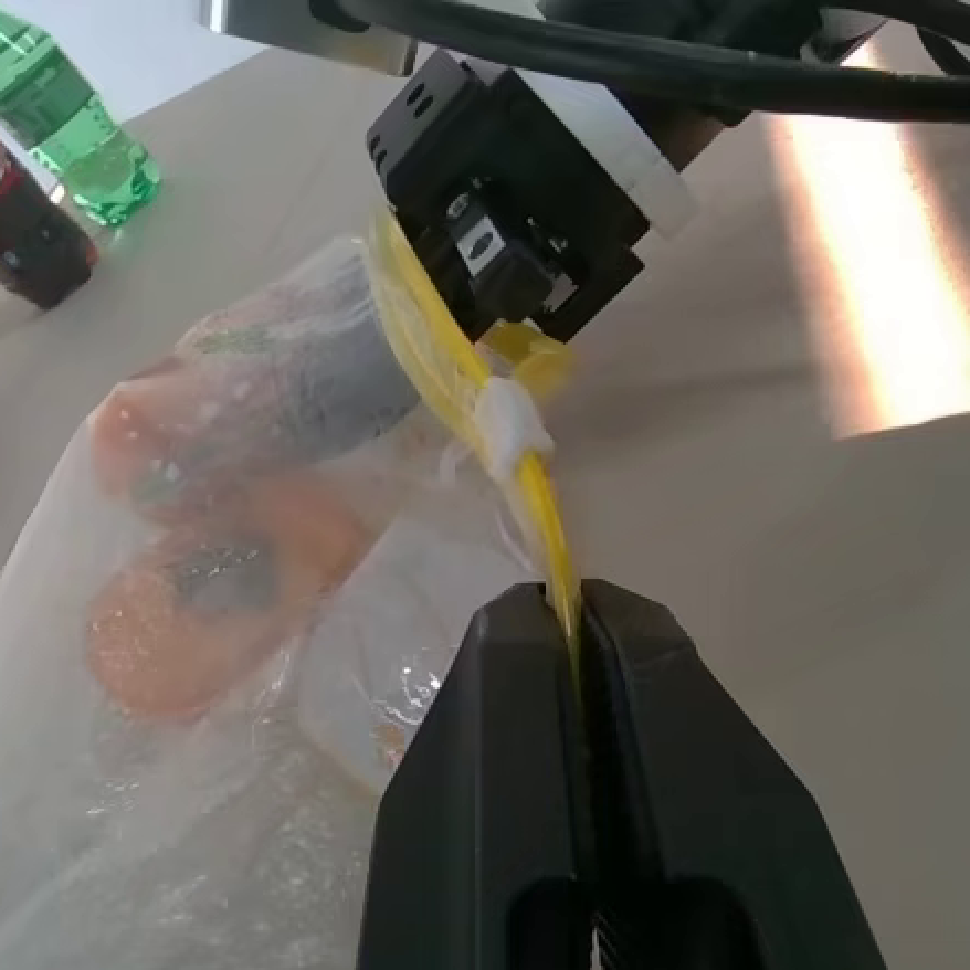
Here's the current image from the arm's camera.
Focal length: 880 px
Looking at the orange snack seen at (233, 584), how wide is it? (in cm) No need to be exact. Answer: 8
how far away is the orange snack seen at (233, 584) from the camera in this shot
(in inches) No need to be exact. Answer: 9
